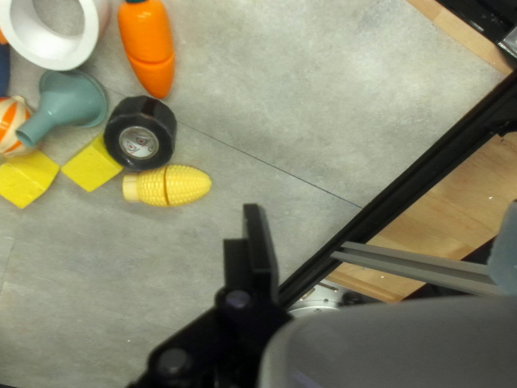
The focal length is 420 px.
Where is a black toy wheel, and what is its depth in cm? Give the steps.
Position in the image: (140, 142)
Edges: (132, 168), (150, 97)
Apparent span = √((150 - 132)² + (168 - 97)²) = 73 px
Actual span ≈ 6.2 cm
Depth = focal length · actual span / apparent span = 420 · 6.2 / 73 = 35.7 cm
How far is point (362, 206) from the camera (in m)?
0.42
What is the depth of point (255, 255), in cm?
11.7
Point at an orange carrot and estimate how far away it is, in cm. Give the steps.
Position in the image: (149, 48)
Edges: (125, 53), (173, 43)
Apparent span = √((173 - 125)² + (53 - 43)²) = 49 px
Actual span ≈ 3.4 cm
Depth = focal length · actual span / apparent span = 420 · 3.4 / 49 = 29.1 cm
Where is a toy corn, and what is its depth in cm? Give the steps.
Position in the image: (169, 186)
Edges: (122, 185), (211, 185)
Apparent span = 211 - 122 = 89 px
Actual span ≈ 8.0 cm
Depth = focal length · actual span / apparent span = 420 · 8.0 / 89 = 37.8 cm
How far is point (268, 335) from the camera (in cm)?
9.3
